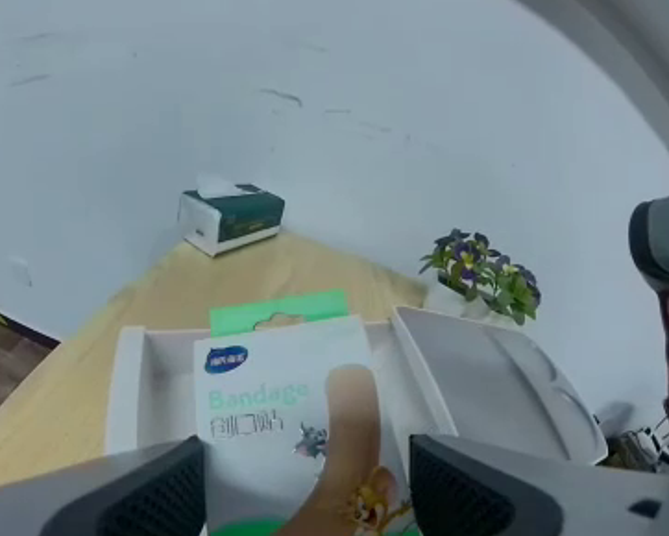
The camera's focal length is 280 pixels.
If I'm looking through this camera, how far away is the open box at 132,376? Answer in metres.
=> Approximately 0.133 m
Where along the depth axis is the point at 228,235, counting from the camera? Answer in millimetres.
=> Approximately 376 mm
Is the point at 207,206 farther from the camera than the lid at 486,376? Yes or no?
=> Yes
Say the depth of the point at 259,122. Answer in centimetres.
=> Approximately 47.2 cm
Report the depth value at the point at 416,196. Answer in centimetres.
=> Approximately 54.0 cm
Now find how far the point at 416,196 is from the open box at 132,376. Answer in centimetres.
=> Approximately 53.5 cm
